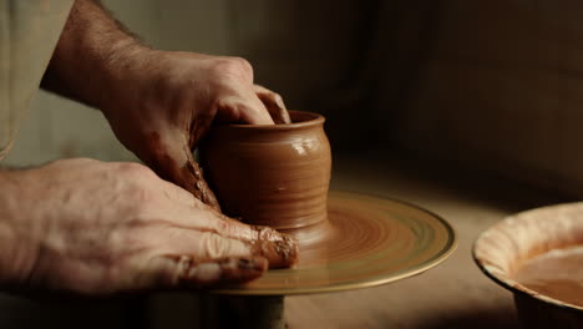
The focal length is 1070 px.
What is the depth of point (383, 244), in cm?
100.3
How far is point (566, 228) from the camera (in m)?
1.071
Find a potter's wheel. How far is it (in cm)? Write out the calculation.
Position in the image: (361, 249)
Opposite edges: (212, 292), (446, 222)
Apparent span = √((446 − 212)² + (292 − 222)²) = 244 px
Physical span ≈ 22.8 cm
Depth = focal length × physical span ÷ apparent span = 1070 × 22.8 ÷ 244 = 100.0 cm
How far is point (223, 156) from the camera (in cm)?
101.8
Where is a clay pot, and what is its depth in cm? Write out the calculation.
Position in the image: (270, 172)
Opposite edges: (199, 152), (328, 187)
Apparent span = √((328 − 199)² + (187 − 152)²) = 134 px
Physical span ≈ 12.6 cm
Depth = focal length × physical span ÷ apparent span = 1070 × 12.6 ÷ 134 = 100.6 cm
